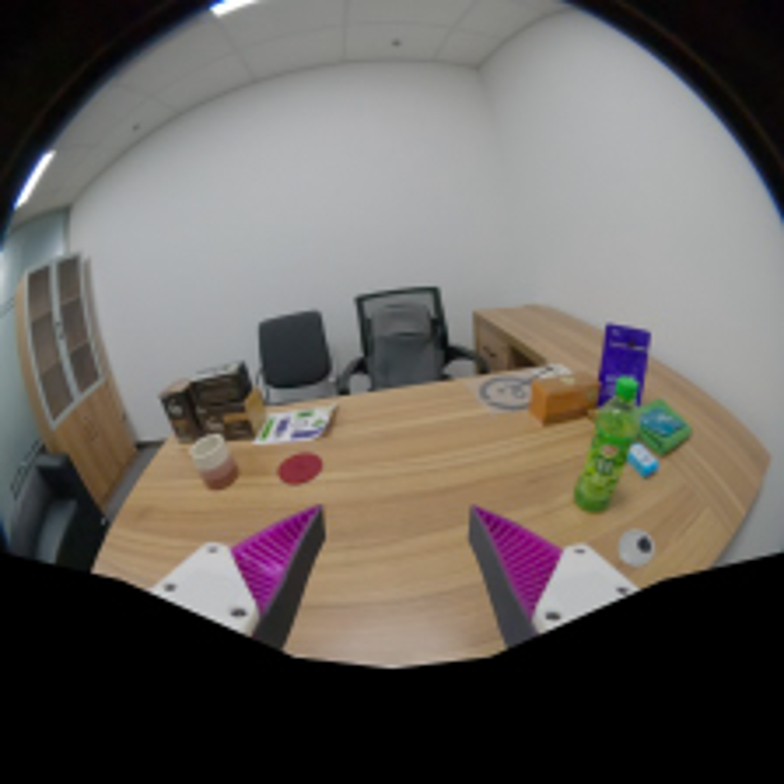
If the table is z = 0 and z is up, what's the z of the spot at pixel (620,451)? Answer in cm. 11.4cm
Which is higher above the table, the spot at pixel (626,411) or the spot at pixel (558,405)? The spot at pixel (626,411)
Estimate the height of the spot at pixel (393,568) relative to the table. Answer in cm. 0.0cm
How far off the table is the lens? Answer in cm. 34.8cm
